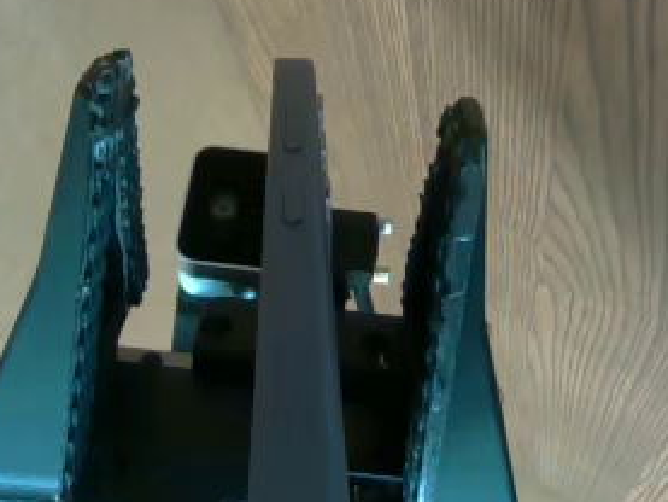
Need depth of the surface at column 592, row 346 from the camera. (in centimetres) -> 55.1 cm
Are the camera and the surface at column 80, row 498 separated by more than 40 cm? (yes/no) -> no
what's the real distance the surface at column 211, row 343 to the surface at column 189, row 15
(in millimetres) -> 382 mm
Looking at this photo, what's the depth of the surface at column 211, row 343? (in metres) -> 0.180 m
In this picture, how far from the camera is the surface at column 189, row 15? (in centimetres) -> 51.3 cm
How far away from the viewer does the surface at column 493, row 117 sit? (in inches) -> 16.7 in
